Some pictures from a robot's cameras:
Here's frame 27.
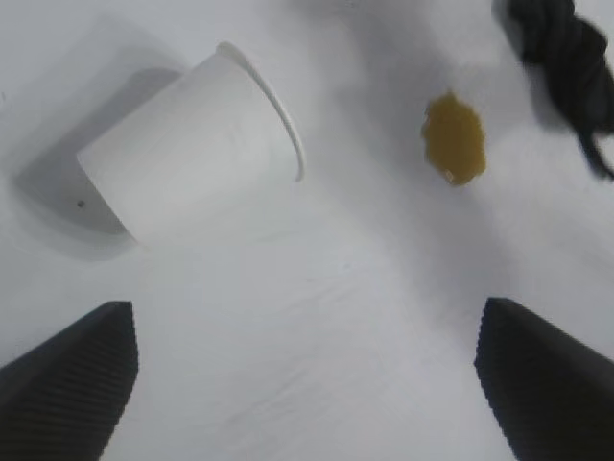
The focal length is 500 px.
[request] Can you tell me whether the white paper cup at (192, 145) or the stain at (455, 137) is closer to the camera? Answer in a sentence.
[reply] In this photo, of the white paper cup at (192, 145) and the stain at (455, 137), the one closer to the camera is the white paper cup.
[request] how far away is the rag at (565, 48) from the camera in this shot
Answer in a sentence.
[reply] The z-distance from the camera to the rag at (565, 48) is 29.3 centimetres.
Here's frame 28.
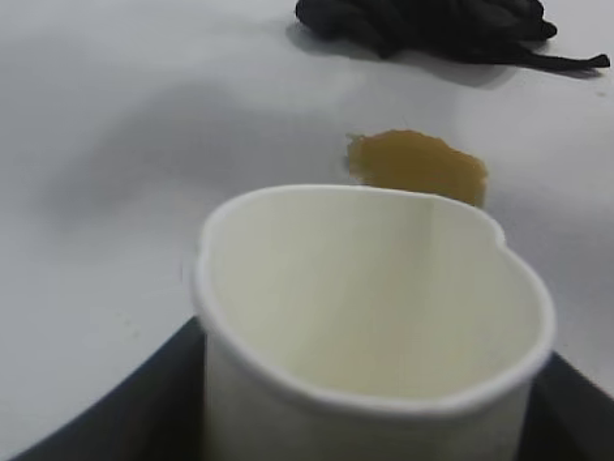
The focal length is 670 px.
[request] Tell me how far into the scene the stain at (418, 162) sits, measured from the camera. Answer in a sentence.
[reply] The distance from the camera to the stain at (418, 162) is 24.8 centimetres.
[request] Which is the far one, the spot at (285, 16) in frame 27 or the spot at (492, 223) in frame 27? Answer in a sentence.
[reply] Given the spot at (285, 16) in frame 27 and the spot at (492, 223) in frame 27, the farther one from the lens is the spot at (492, 223) in frame 27.
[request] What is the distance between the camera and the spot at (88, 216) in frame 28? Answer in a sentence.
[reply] The scene depth at the spot at (88, 216) in frame 28 is 22.9 centimetres.
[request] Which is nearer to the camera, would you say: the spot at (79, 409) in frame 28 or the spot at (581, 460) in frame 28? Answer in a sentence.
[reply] Checking the spot at (79, 409) in frame 28 against the spot at (581, 460) in frame 28, the one with less depth is the spot at (581, 460) in frame 28.
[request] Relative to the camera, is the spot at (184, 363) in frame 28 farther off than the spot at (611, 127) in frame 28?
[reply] nope
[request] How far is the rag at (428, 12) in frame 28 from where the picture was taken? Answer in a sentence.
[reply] Looking through the camera, the rag at (428, 12) in frame 28 is about 28.7 centimetres away.
